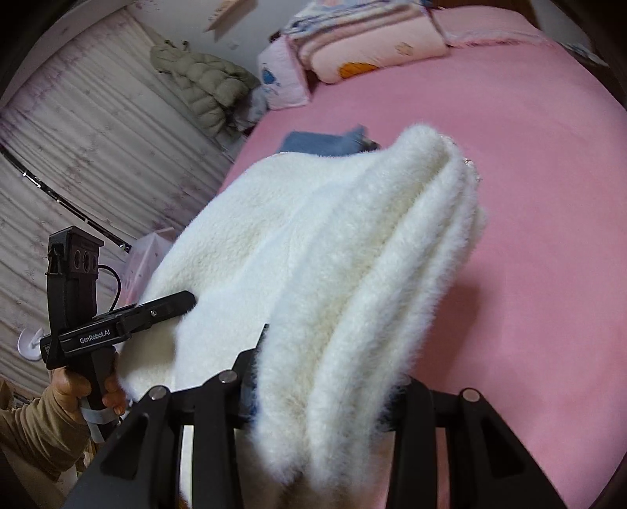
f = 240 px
- What distance is the point at (x=410, y=158) from the camera at? Round it.
- 3 in
- Tell me: the point at (x=294, y=125) or the padded jacket at pixel (x=203, y=85), which is nearer the camera?
- the point at (x=294, y=125)
- Tell me how far into the scene the point at (x=393, y=308) sits, measured from the camera. Round it.
- 3 in
- Which is farther out, the point at (x=227, y=112) or the point at (x=227, y=157)?
- the point at (x=227, y=157)
- Tell me the distance from the viewpoint to the point at (x=142, y=122). Round it.
- 47 in
- How far from the camera would you say the point at (x=163, y=230) is? Round it.
- 40 in
- What distance separates the padded jacket at pixel (x=203, y=85) from the point at (x=294, y=125)? Round it.
- 36 in
